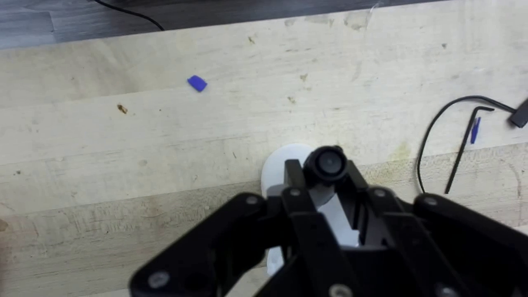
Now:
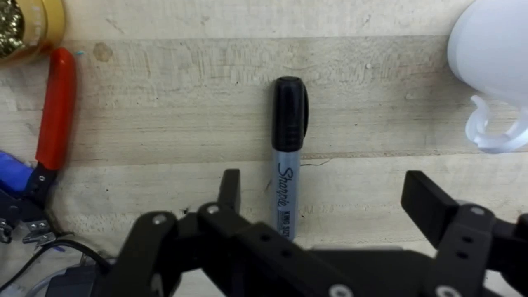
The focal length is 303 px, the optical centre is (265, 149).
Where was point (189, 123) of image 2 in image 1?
[75, 265]
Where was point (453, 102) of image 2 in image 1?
hidden
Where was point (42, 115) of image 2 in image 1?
out of view
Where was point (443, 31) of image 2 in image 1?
[255, 178]
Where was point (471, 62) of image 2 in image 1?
hidden
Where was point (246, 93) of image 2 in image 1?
[116, 238]
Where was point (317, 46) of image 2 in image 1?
[163, 199]
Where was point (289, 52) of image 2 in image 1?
[142, 206]
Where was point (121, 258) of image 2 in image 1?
on the gripper
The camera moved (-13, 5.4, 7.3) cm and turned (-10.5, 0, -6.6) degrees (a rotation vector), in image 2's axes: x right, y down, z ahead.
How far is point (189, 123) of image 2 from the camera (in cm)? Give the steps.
Match in image 1: (75, 265)
Lens distortion: small
Corrected for the turn = (75, 265) rotated by (10.5, 0, 6.6) degrees = (75, 184)
Shift in x = 75 - 189 = -114 px
Pixels from centre = 75 - 265 = -190 px
Depth = (focal length · move right - pixels from centre · move ahead) / shift = (303 · (-13) - (-190) · 7.3) / (-114) = (-3939 - (-1387)) / (-114) = -2552 / (-114) = 22.4 cm
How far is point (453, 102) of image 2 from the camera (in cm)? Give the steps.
Match in image 1: hidden, so can't triangulate
Estimated depth ≈ 22.8 cm
